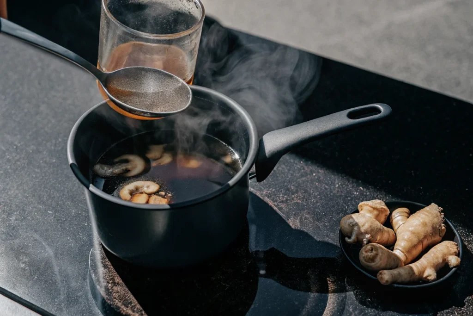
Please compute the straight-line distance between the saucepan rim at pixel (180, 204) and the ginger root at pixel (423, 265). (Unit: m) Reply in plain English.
About 0.239 m.
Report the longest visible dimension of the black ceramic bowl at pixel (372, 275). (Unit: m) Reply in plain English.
Roughly 0.117 m at its longest.
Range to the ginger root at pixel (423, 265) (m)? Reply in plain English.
Estimated at 0.691 m.
